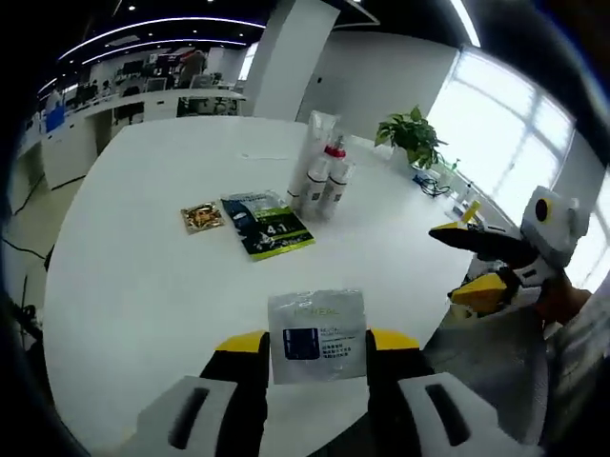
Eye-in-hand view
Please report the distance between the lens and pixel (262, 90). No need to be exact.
203 cm
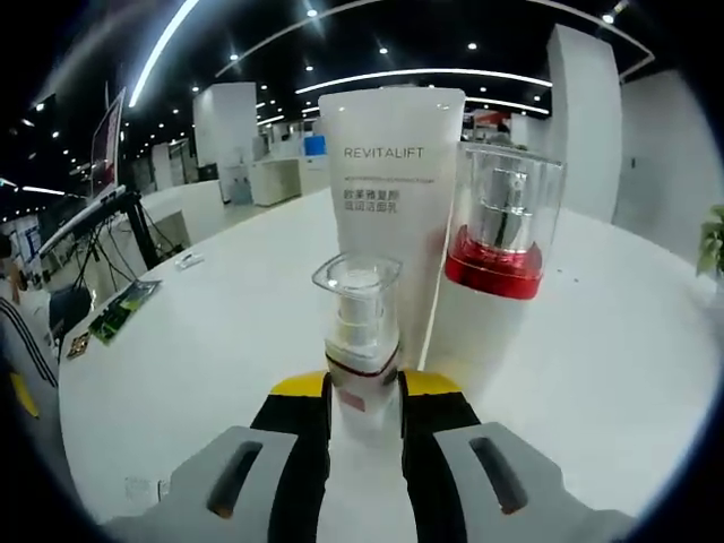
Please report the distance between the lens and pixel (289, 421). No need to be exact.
7 cm
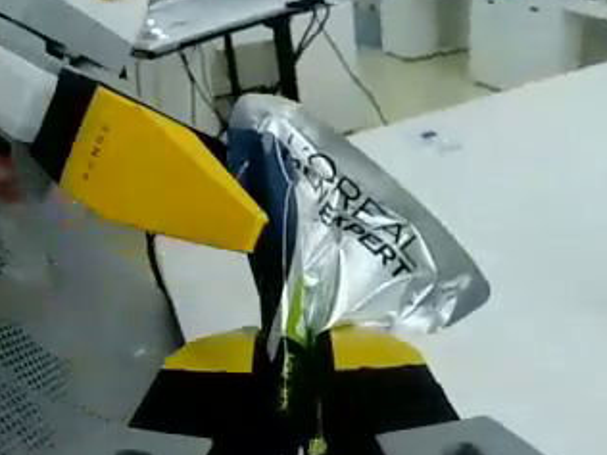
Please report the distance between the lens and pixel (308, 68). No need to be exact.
193 cm
